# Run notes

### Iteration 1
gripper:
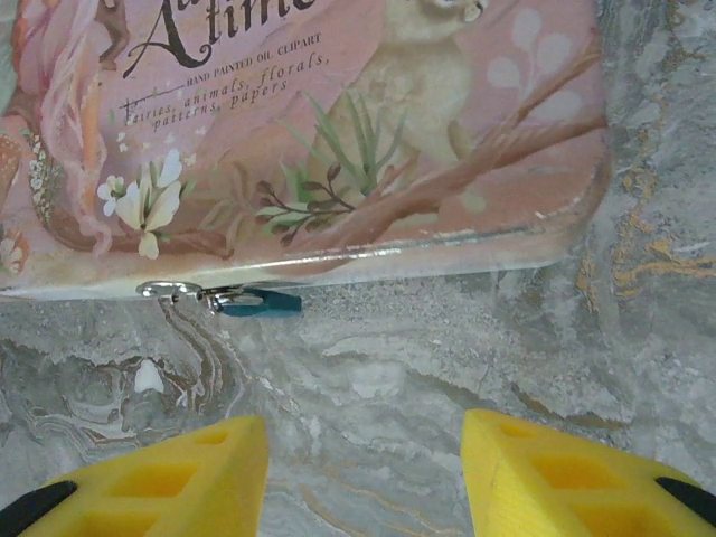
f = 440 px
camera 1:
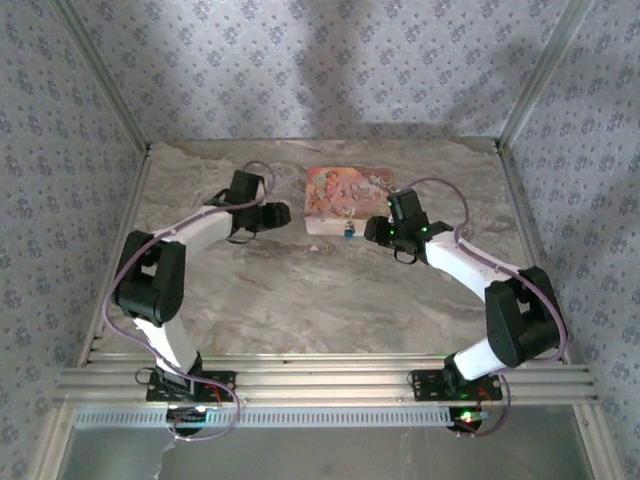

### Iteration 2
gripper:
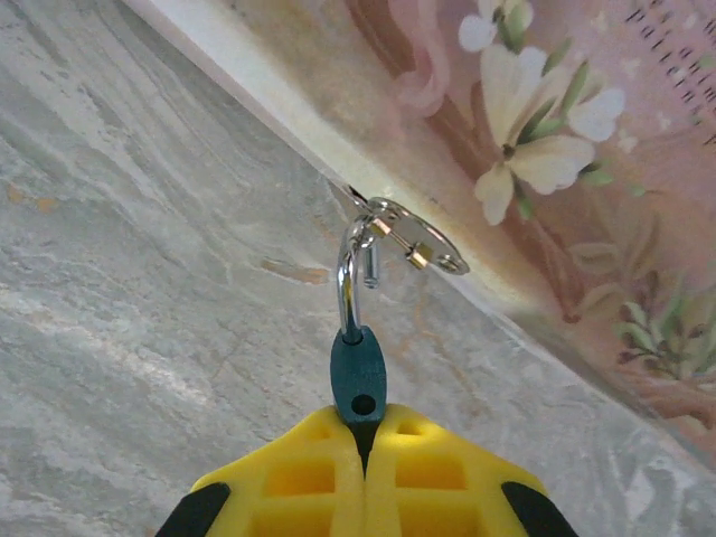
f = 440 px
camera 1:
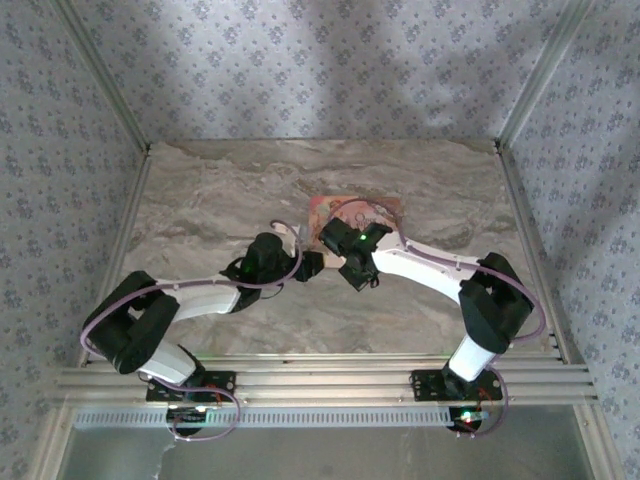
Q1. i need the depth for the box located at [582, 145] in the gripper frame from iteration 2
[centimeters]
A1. 17.4

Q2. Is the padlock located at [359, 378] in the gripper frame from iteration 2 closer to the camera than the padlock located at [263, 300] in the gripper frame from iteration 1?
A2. yes

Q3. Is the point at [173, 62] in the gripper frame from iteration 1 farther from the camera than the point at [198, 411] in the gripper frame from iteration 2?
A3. no

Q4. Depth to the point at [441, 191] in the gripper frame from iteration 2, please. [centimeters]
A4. 16.1

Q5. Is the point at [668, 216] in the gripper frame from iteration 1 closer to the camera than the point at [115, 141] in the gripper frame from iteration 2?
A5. no

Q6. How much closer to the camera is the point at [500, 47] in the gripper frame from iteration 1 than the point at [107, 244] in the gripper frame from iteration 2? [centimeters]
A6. 4.0

